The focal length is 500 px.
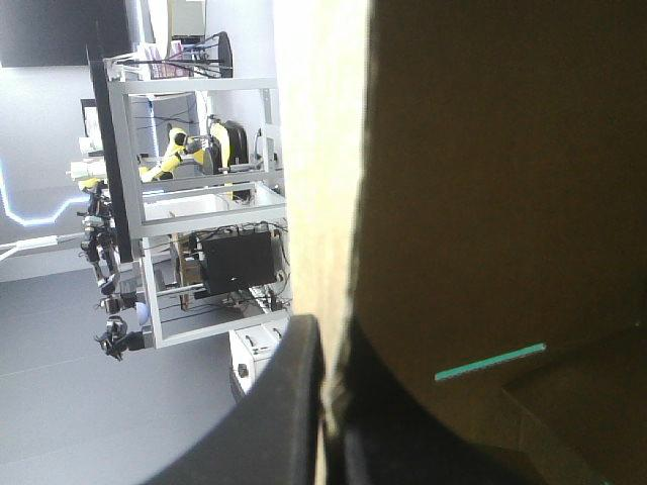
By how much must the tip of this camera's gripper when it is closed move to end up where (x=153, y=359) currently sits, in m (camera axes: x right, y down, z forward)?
(-0.952, 0.780, 2.757)

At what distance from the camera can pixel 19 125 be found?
373.0 centimetres

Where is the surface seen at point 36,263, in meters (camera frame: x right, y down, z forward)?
(-2.162, 0.350, 3.866)

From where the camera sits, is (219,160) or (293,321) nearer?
(293,321)

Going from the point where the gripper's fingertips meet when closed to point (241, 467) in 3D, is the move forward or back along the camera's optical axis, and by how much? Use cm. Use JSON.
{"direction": "back", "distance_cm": 5.8}

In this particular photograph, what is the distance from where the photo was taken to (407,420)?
2.87 inches

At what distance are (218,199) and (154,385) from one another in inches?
43.13

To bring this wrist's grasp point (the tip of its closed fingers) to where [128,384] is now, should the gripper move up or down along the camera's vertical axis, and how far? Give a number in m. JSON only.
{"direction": "down", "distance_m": 0.851}

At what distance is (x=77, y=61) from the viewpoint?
3772mm

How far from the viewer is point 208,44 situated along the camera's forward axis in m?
3.860

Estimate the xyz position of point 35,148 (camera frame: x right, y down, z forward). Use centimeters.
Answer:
(-212.9, -52.4, 379.3)

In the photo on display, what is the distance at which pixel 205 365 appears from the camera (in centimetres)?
284.9

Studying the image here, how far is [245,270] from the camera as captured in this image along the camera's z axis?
2.856 m

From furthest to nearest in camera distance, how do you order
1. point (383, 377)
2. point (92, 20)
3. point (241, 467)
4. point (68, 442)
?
point (92, 20)
point (68, 442)
point (383, 377)
point (241, 467)

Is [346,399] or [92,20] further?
[92,20]

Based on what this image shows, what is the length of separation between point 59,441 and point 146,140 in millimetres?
2384

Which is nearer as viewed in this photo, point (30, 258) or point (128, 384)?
point (128, 384)

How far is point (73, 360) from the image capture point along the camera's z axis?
2.844m

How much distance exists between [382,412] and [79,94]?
4.338m

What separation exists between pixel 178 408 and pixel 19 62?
9.051 ft

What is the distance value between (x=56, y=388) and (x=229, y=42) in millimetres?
2590

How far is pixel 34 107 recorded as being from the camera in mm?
3757

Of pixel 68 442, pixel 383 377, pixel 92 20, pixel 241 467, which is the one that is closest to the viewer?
pixel 241 467

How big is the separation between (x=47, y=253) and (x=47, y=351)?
3.967 feet

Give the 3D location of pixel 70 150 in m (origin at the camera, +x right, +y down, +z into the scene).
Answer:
(-1.922, -0.523, 3.892)

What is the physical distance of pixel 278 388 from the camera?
8.4cm

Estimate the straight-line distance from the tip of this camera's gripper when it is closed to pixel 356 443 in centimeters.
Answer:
5.3
